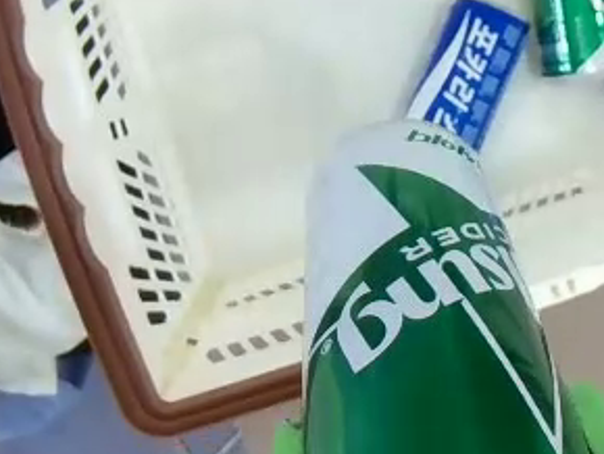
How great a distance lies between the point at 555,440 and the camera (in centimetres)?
10.4

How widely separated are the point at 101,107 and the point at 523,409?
31.4cm

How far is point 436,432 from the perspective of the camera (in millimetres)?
104

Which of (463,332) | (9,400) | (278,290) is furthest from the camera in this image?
(9,400)

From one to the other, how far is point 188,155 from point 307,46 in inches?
4.10

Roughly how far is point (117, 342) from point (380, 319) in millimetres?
206

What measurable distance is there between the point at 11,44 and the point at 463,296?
23.3 cm

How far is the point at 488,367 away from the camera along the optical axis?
115mm

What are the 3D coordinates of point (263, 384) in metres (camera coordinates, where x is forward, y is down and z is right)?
(0.309, 0.065, -0.017)

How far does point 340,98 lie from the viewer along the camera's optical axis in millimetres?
480

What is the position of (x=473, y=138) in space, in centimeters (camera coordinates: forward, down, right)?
(43.6, -5.3, 10.1)

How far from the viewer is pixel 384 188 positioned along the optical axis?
0.541ft

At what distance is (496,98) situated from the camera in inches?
17.10

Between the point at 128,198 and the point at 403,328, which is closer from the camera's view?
the point at 403,328

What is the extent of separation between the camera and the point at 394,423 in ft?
0.36

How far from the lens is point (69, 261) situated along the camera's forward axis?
302 mm

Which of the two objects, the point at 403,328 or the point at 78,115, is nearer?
the point at 403,328

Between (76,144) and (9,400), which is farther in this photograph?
(9,400)

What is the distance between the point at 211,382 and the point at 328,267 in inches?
7.17

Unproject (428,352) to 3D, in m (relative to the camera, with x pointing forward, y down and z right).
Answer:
(0.119, 0.020, 0.020)

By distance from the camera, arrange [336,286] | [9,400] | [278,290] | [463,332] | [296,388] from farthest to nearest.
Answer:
[9,400]
[278,290]
[296,388]
[336,286]
[463,332]

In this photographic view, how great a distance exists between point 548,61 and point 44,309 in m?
0.67

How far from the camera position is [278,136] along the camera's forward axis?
19.14 inches
